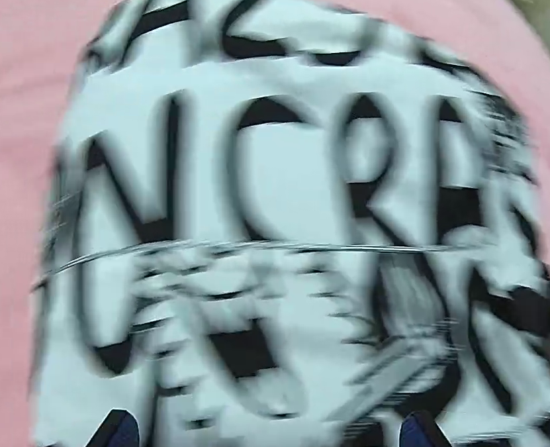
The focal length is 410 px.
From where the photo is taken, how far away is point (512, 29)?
468 mm

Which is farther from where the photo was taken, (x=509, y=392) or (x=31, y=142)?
(x=31, y=142)

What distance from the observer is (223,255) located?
0.734 ft

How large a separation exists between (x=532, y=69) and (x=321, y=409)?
489mm

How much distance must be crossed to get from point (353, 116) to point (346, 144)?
0.072 ft

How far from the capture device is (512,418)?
185 mm

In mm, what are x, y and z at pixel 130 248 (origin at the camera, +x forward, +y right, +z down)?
(219, -80, 12)

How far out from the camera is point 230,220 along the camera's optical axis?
0.23m

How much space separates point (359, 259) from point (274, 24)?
18.3cm

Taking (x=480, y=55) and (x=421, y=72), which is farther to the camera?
(x=480, y=55)

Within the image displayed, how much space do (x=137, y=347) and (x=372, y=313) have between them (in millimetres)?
129

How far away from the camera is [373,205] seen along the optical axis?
0.25 m

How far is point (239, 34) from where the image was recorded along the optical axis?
0.912ft

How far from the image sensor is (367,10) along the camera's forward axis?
1.395 feet

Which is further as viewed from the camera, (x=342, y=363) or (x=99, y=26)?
(x=99, y=26)

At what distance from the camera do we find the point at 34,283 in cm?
25.6

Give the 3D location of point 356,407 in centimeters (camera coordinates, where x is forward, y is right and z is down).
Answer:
(19.6, 4.4, 9.5)

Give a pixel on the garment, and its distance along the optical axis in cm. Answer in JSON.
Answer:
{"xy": [286, 285], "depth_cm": 22.2}
